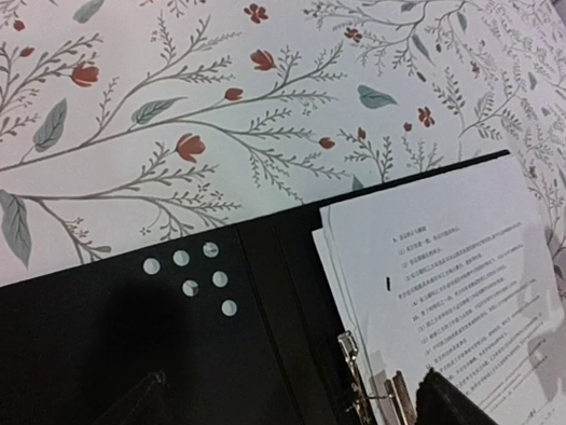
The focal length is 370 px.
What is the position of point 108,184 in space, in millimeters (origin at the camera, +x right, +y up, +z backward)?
(-86, 13, -167)

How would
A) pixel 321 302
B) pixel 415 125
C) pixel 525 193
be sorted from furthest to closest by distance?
pixel 525 193, pixel 415 125, pixel 321 302

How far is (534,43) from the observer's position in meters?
0.372

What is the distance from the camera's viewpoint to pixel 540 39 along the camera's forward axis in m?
0.388

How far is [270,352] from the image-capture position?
17.4 cm

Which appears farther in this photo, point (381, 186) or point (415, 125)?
point (415, 125)

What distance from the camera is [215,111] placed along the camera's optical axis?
0.195 m

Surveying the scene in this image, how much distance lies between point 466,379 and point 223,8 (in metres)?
0.295

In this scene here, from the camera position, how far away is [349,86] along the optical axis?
23.2 centimetres

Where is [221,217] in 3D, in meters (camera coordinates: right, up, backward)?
(-0.031, -0.002, -0.184)

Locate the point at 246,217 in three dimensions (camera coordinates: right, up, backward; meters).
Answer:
(-0.019, -0.002, -0.188)

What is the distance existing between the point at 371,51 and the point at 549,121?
0.829ft

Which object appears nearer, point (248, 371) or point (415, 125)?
point (248, 371)

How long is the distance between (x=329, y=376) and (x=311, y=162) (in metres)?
0.119

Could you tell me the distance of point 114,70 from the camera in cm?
17.9

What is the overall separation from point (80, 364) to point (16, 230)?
0.230 feet

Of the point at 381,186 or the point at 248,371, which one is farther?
the point at 381,186

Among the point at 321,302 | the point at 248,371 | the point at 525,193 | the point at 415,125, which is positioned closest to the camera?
the point at 248,371

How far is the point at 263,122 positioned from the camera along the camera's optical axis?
8.02 inches

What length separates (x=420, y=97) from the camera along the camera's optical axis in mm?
255

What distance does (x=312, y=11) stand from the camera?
237mm

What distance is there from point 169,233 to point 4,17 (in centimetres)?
17.4

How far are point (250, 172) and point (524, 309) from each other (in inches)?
9.46
